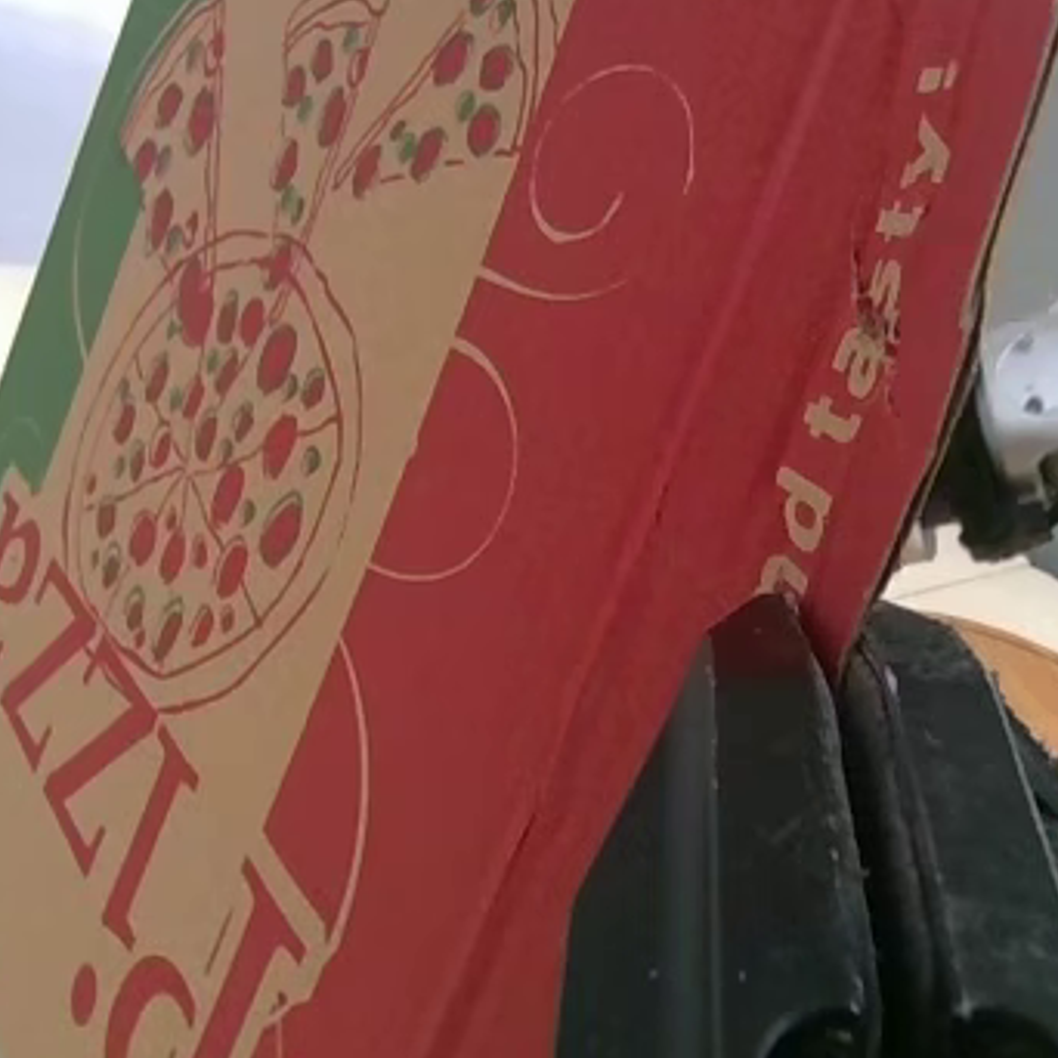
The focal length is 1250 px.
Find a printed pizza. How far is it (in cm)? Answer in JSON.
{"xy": [218, 447], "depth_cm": 19.4}
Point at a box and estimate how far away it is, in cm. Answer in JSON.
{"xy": [505, 301], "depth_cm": 14.7}
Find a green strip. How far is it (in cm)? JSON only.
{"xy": [100, 205], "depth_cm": 24.2}
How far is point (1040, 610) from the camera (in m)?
0.690
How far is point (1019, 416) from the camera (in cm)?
31.8
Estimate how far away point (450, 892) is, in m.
0.130
